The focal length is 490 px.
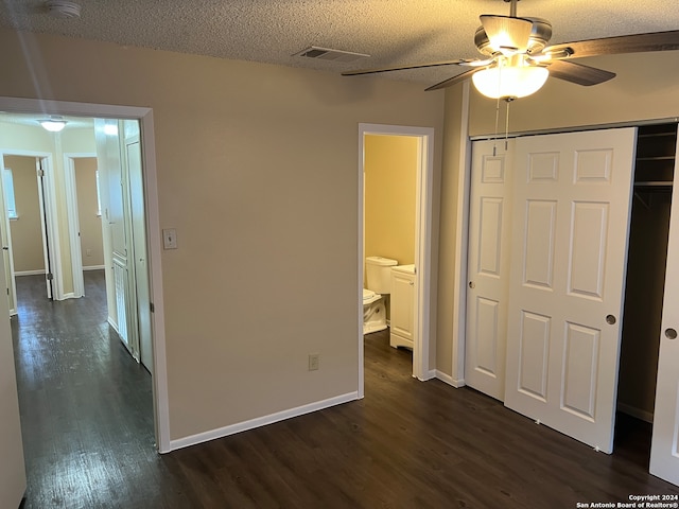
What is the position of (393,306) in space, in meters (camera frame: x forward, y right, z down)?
(4.94, 0.54, 0.53)

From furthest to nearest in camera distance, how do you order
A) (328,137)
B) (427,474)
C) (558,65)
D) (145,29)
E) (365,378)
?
(365,378) > (328,137) > (427,474) > (145,29) > (558,65)

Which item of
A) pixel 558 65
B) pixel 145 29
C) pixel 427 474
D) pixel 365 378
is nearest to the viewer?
pixel 558 65

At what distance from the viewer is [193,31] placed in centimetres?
246

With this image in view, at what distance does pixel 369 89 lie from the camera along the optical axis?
11.7 ft

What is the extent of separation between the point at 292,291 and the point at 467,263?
146 cm

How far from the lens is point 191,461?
9.84ft

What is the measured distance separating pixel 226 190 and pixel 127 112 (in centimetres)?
70

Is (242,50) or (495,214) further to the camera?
(495,214)

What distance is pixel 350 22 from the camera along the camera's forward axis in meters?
2.32

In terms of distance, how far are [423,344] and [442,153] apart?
1.59m

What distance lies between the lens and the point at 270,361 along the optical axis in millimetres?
3426

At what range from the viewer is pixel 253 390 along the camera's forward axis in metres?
3.38

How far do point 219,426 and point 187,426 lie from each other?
0.70 feet

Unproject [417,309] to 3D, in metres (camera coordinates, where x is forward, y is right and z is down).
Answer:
(4.16, 0.66, 0.46)

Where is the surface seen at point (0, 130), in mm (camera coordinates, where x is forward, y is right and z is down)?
(6234, -4280, -1561)

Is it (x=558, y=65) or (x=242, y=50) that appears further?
(x=242, y=50)

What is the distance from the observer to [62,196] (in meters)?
6.99

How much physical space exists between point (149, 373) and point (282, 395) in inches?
60.4

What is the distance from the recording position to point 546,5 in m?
2.09

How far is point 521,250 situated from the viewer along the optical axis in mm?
3451

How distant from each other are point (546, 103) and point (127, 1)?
2511mm

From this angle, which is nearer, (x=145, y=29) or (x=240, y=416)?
(x=145, y=29)
